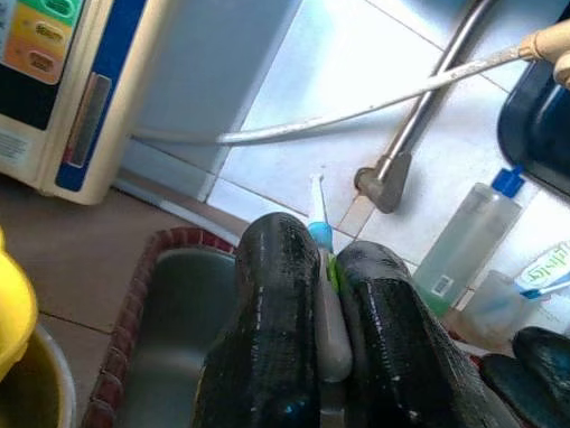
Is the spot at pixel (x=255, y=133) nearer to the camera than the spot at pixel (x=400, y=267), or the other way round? The spot at pixel (x=400, y=267).
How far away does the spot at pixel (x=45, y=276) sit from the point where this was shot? 28.3 cm.
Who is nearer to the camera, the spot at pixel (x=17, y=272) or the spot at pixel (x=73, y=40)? The spot at pixel (x=17, y=272).
